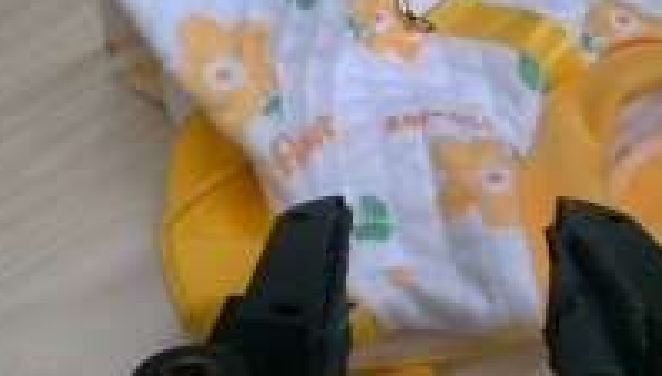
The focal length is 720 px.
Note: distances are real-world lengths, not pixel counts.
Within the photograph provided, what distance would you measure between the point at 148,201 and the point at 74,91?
4.6 cm

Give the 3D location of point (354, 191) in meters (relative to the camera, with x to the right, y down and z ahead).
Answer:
(0.006, 0.001, 0.173)

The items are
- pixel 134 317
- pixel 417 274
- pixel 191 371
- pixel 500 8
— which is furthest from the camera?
pixel 500 8

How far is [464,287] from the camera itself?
15.8 cm

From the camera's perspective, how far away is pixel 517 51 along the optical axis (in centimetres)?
20.0

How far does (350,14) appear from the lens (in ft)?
0.687

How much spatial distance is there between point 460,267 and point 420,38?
79mm

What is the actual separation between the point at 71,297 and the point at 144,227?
0.026 meters

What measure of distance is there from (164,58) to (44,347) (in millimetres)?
75

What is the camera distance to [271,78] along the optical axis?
182mm

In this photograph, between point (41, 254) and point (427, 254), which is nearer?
point (427, 254)

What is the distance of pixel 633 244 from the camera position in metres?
0.088

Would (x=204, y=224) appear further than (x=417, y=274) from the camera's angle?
Yes

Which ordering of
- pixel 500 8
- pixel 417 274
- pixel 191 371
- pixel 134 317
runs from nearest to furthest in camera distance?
1. pixel 191 371
2. pixel 417 274
3. pixel 134 317
4. pixel 500 8

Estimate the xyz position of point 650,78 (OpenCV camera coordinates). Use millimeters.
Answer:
(87, -30, 192)

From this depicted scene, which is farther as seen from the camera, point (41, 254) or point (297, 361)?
point (41, 254)

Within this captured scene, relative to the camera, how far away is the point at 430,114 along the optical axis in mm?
185

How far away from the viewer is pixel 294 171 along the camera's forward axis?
17.2cm

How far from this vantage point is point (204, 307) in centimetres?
16.8

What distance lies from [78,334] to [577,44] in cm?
15.4

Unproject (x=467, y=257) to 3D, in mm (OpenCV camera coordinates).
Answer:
(31, 16, 160)

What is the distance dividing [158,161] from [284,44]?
5.1 centimetres

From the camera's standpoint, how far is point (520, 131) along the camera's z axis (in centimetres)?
18.6
